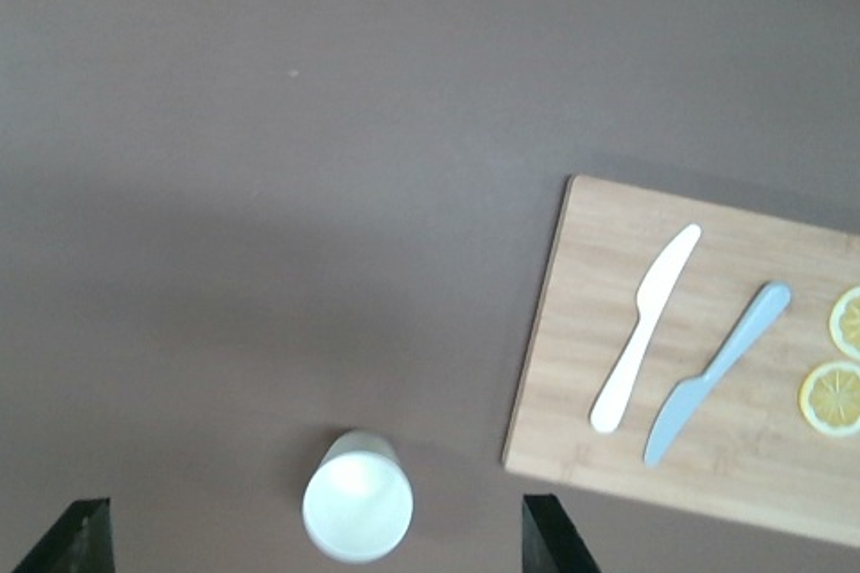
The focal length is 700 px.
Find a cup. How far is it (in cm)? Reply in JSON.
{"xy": [356, 498], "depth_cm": 50.5}
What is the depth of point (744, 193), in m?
0.541
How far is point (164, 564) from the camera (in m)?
0.574
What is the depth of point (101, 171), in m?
0.552
